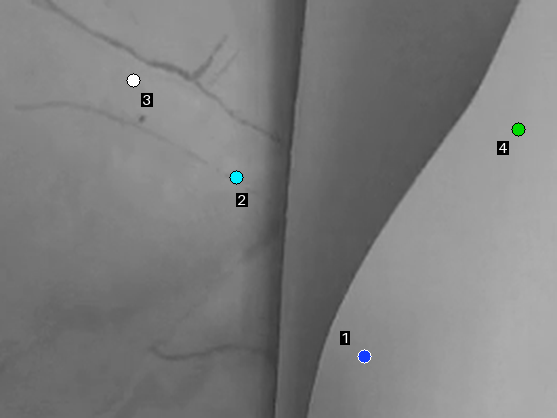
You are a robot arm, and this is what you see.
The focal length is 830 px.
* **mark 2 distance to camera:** 6.9 centimetres
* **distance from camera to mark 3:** 6.3 centimetres
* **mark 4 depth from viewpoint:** 8.3 centimetres
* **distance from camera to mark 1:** 7.8 centimetres
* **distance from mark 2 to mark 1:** 2.2 centimetres
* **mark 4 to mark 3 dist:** 4.0 centimetres
